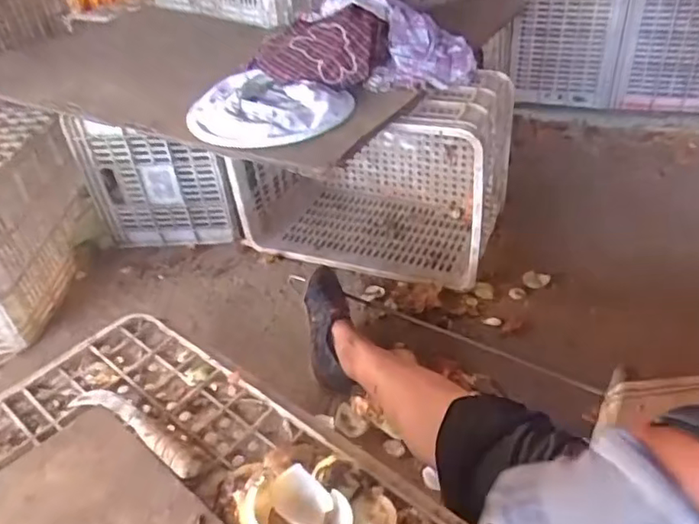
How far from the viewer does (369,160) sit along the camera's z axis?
1279mm

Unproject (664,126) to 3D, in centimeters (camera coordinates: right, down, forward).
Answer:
(81.4, -35.1, 141.9)

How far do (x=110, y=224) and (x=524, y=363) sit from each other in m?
0.87

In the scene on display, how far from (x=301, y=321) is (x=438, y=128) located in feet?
1.50

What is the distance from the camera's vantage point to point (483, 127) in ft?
3.03

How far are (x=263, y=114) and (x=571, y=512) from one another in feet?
2.41

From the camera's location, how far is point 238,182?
1129mm

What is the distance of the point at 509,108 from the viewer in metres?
1.03

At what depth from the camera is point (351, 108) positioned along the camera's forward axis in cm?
93.2

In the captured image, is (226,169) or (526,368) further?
(226,169)

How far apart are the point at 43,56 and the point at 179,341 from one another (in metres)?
1.07

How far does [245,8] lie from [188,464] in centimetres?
112.3

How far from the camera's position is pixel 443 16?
4.016 feet

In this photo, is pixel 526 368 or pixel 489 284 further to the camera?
pixel 489 284

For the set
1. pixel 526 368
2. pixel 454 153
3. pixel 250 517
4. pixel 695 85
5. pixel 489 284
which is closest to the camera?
pixel 250 517

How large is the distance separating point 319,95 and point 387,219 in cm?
40.9

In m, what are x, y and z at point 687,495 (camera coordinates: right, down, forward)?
(0.172, 0.119, 0.279)

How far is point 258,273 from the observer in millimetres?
1157

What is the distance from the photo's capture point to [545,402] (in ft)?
3.13

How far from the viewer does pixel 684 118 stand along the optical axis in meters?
1.39

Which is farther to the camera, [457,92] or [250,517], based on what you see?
[457,92]

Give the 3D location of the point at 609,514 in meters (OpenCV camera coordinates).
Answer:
(0.134, 0.130, 0.284)

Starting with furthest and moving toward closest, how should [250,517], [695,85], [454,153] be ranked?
[695,85]
[454,153]
[250,517]
